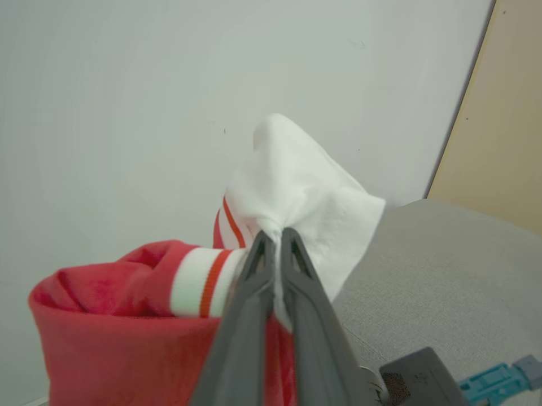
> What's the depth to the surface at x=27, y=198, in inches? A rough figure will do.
16 in
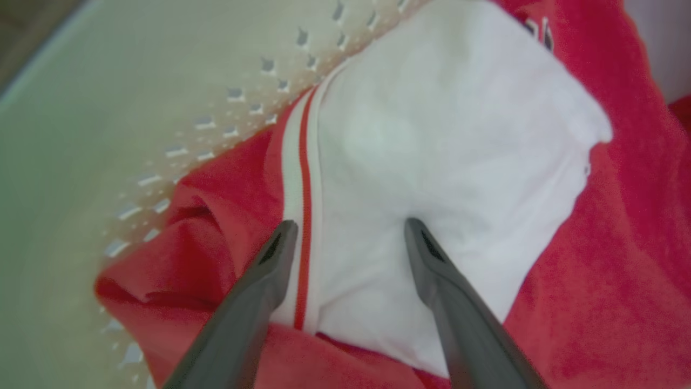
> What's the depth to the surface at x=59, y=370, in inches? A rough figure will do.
3 in
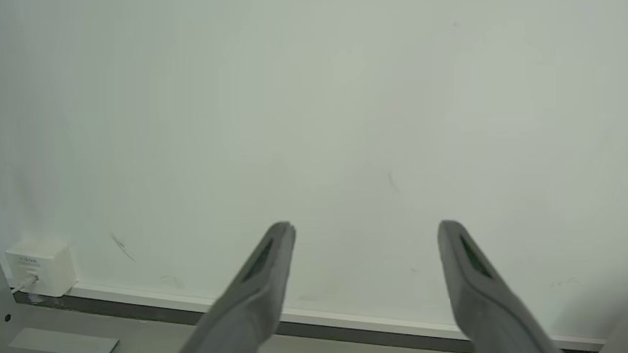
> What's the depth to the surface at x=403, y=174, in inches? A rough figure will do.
23 in
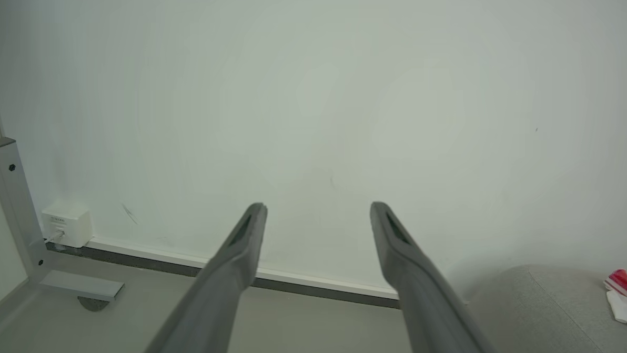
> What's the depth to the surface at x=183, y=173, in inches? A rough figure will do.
23 in
